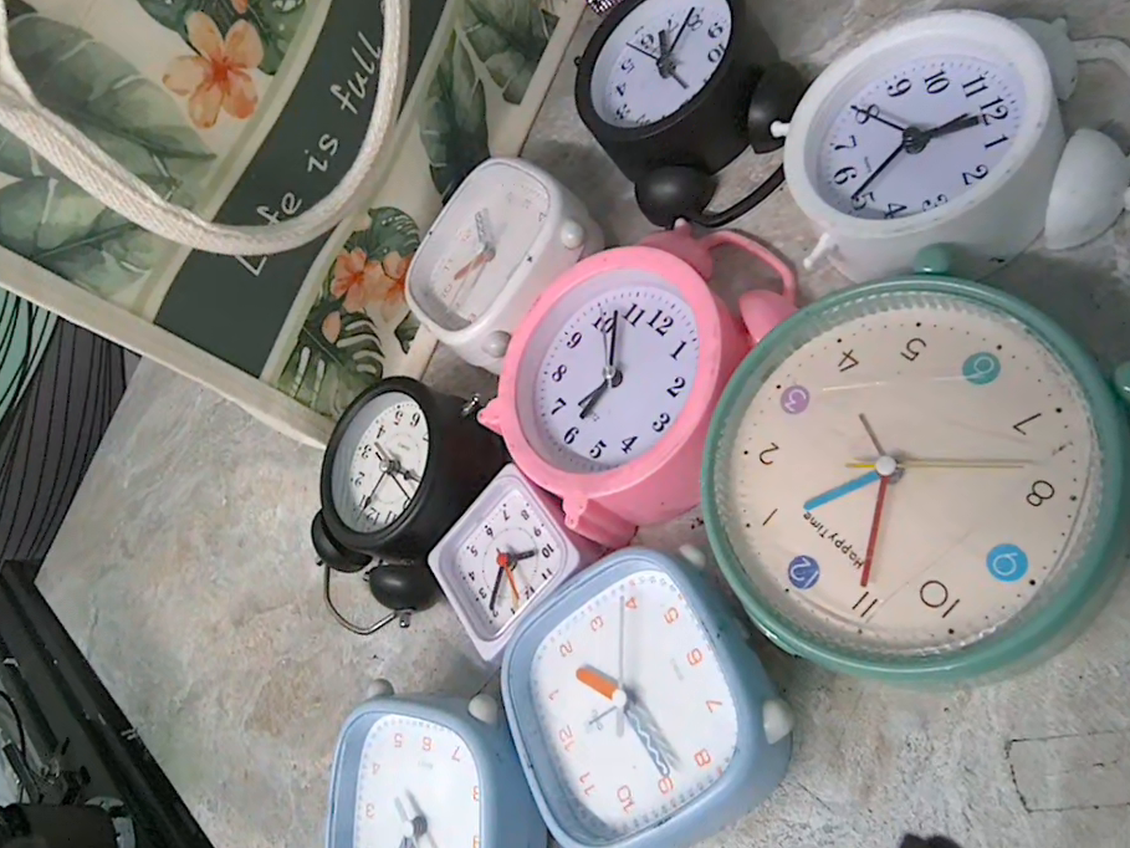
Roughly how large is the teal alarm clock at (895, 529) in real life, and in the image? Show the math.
True size ~ 12.4 cm
Endpoints: (823, 665), (1019, 300)
Apparent size = sqrt((1019 - 823)**2 + (665 - 300)**2) = 414 px
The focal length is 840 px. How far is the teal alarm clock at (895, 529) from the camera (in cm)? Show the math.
Depth = focal length * true size / apparent size = 840 * 12.4 / 414 = 25.2 cm
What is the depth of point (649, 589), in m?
0.316
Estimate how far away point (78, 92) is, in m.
0.318
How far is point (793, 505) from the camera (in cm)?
29.2
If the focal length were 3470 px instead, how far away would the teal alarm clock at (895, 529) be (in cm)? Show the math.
Depth = focal length * true size / apparent size = 3470 * 12.4 / 414 = 103.9 cm
